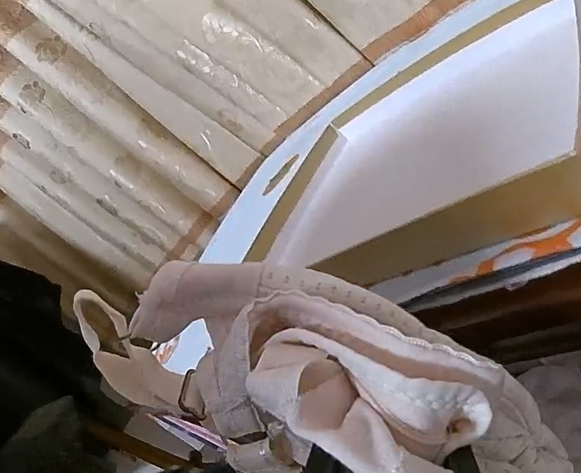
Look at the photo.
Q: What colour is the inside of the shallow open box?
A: White
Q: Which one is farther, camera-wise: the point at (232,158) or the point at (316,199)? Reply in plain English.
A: I think the point at (232,158).
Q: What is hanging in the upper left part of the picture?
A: A curtain
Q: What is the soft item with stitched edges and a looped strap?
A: It appears to be a beige bra or similar fabric garment.
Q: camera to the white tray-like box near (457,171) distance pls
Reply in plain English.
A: The white tray-like box near (457,171) sits about 262 millimeters away.
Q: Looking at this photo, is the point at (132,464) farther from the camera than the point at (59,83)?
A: Yes
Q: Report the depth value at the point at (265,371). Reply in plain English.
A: The depth is 106 millimeters.
